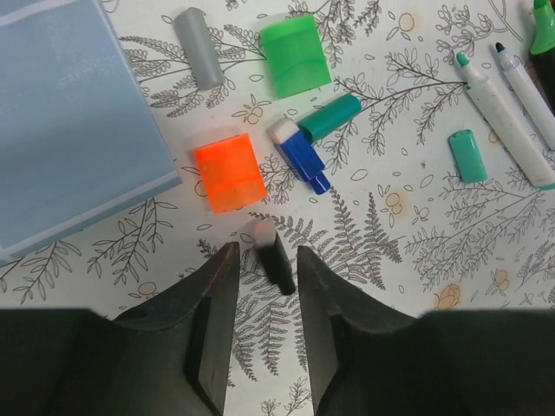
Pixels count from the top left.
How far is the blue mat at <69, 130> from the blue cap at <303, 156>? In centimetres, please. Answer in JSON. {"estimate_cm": 10.0}
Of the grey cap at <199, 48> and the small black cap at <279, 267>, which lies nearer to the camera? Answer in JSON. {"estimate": "grey cap"}
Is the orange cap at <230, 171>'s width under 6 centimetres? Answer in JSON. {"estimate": true}
